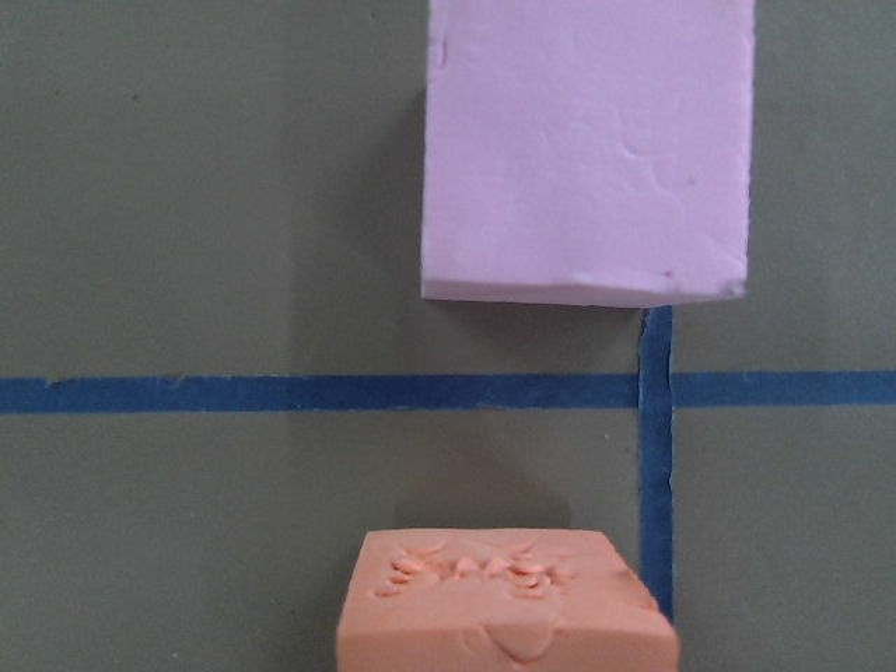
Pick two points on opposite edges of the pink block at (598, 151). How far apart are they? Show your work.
Physical size: about 6.1 cm
Edges: (426, 148), (749, 155)
Size in the image = sqrt((749 - 426)^2 + (155 - 148)^2) = 323 px
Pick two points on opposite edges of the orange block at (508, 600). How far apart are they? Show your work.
Physical size: about 5.9 cm
Edges: (345, 600), (654, 600)
Size in the image = 654 - 345 = 309 px
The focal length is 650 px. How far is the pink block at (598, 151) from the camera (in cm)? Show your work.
Depth = focal length * physical size / size in the image = 650 * 6.1 / 323 = 12.3 cm
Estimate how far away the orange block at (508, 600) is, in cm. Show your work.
Depth = focal length * physical size / size in the image = 650 * 5.9 / 309 = 12.4 cm
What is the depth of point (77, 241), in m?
0.17
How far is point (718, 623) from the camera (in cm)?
18.3
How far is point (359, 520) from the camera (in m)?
0.18
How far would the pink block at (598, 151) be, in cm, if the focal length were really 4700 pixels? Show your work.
Depth = focal length * physical size / size in the image = 4700 * 6.1 / 323 = 88.8 cm
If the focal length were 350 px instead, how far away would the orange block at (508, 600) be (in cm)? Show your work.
Depth = focal length * physical size / size in the image = 350 * 5.9 / 309 = 6.7 cm
